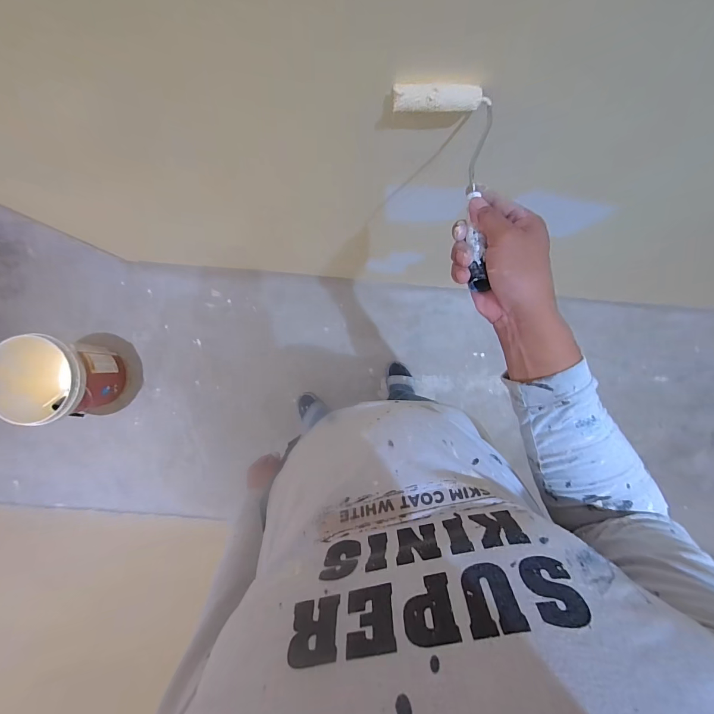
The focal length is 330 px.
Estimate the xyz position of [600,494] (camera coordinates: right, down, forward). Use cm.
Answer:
(23.2, 13.1, 31.7)

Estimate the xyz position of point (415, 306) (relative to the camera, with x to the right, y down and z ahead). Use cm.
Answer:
(24.5, -21.2, 139.9)

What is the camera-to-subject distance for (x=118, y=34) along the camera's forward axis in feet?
3.61

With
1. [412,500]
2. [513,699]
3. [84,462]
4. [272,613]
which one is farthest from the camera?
[84,462]

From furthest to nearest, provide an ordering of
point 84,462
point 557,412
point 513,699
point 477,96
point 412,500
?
point 84,462
point 477,96
point 557,412
point 412,500
point 513,699

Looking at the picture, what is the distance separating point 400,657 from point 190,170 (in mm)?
1660

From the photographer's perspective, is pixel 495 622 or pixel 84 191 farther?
pixel 84 191

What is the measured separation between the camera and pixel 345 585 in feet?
0.73

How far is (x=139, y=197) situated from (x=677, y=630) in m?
1.70

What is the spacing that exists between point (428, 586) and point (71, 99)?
1606 mm

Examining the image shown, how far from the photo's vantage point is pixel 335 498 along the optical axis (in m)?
0.29

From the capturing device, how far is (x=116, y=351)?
1.33 metres

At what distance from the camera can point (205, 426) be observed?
1.44 m

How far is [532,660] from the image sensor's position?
16.1 centimetres

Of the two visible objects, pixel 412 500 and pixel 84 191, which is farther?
pixel 84 191

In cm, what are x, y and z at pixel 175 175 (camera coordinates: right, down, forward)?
(-73.6, -73.6, 134.5)

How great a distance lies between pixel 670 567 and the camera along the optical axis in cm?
23.9

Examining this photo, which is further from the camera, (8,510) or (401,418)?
(8,510)

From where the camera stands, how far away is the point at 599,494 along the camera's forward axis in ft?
1.04

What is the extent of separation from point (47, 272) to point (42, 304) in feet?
0.44

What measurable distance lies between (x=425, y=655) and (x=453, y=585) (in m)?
0.04

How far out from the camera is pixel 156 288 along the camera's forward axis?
4.544 feet

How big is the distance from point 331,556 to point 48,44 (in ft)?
5.17
